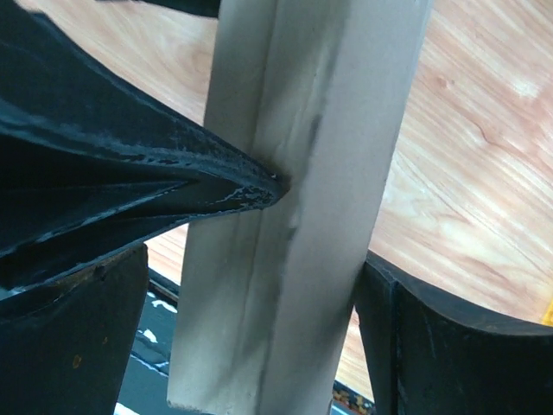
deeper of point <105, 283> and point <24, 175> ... point <105, 283>
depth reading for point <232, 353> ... 5 inches
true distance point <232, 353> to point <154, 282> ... 9 inches
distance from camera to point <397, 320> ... 4 inches
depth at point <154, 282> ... 13 inches
